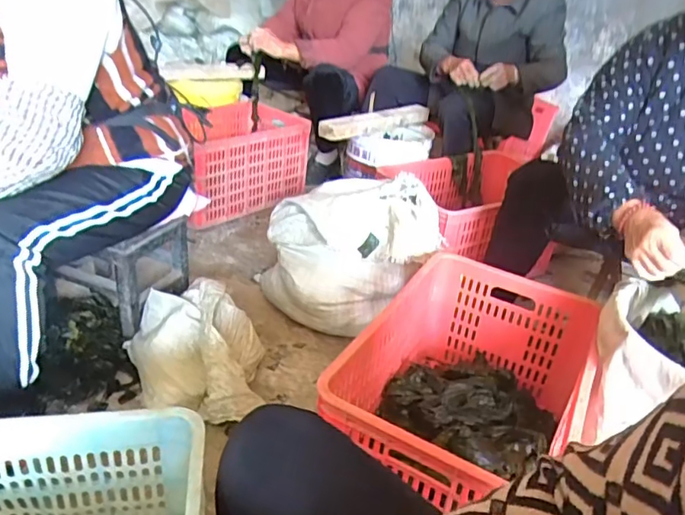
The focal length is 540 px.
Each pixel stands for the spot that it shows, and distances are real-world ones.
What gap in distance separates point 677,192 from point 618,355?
0.393 metres

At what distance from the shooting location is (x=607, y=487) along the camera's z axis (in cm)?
29.4

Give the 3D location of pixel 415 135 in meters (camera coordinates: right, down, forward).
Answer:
(0.237, -0.396, 1.743)

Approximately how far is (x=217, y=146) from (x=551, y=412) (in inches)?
43.01

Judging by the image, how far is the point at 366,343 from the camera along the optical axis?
2.700 ft

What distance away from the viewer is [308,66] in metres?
1.757

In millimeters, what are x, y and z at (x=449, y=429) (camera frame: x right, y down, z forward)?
(172, 275, 868)

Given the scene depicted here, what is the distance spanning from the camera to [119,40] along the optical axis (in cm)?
85.7

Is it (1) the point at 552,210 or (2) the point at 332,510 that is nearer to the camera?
(2) the point at 332,510

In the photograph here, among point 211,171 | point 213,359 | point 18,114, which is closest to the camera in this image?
point 18,114

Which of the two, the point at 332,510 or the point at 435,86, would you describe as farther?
the point at 435,86

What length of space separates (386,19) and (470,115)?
499mm

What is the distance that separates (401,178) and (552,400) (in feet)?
1.897

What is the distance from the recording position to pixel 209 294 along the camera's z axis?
1.047 meters

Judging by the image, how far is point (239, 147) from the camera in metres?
1.583

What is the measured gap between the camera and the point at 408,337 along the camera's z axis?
103.5cm

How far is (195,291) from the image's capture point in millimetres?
1061

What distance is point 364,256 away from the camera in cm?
116.6

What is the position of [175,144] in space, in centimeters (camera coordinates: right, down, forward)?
(-30.6, -20.7, 99.0)

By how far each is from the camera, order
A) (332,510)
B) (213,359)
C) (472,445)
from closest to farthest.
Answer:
(332,510), (472,445), (213,359)

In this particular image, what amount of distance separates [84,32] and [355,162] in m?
0.942

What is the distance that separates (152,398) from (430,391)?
48.3 cm

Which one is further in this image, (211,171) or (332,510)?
(211,171)
